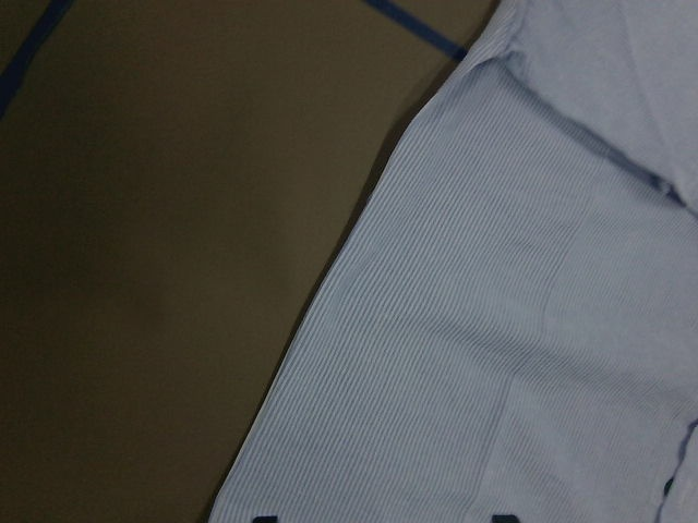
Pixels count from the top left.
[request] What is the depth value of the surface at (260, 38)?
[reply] The camera is 26.0 cm from the surface at (260, 38).
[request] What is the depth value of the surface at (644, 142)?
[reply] The camera is 31.7 cm from the surface at (644, 142).
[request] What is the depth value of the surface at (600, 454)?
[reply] The camera is 31.0 cm from the surface at (600, 454).
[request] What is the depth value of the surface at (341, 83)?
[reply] The camera is 27.0 cm from the surface at (341, 83).
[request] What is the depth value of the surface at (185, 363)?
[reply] The camera is 24.5 cm from the surface at (185, 363).
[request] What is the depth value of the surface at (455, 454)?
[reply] The camera is 28.1 cm from the surface at (455, 454).
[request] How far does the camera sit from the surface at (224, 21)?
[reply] Roughly 25.5 cm from the viewpoint.
